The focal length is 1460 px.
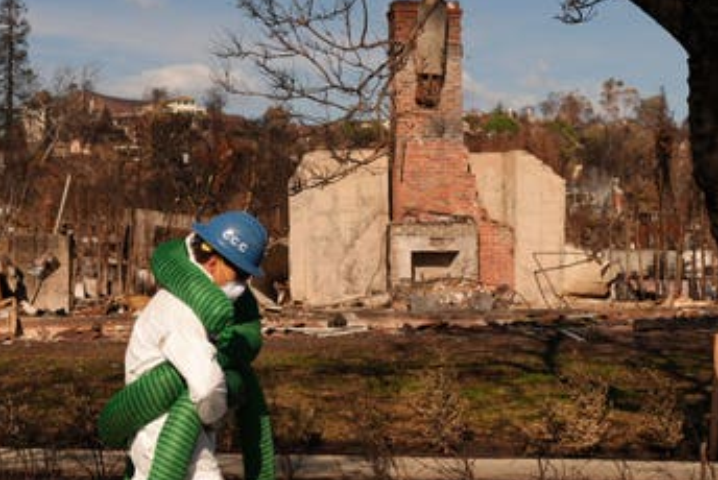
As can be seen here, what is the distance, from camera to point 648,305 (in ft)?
102

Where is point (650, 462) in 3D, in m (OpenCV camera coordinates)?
(2.38, 1.82, 11.89)

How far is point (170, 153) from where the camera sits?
49698mm

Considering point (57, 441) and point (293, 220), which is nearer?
point (57, 441)

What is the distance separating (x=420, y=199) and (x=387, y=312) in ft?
16.3

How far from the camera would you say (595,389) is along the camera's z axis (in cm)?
1332

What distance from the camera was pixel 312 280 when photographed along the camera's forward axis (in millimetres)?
31914

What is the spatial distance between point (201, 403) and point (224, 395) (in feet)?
0.33

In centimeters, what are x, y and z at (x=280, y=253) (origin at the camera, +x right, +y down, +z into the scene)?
(-191, 33, 3545)

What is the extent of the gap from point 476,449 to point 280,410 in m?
2.37

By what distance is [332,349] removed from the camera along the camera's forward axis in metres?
18.4

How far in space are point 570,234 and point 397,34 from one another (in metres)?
23.1

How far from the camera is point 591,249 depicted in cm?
4150

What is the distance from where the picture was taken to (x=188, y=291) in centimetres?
564

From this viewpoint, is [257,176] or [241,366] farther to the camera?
[257,176]

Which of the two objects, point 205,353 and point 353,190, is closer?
point 205,353

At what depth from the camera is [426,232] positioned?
30.6 m

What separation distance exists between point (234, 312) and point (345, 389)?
30.8 ft

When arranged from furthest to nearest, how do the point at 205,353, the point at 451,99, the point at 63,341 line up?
the point at 451,99, the point at 63,341, the point at 205,353

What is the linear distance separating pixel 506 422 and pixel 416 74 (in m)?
17.6

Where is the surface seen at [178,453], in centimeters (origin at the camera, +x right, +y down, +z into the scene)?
(-69, 81, 549)

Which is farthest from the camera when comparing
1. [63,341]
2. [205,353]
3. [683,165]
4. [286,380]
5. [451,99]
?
[683,165]

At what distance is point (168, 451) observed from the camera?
549 centimetres
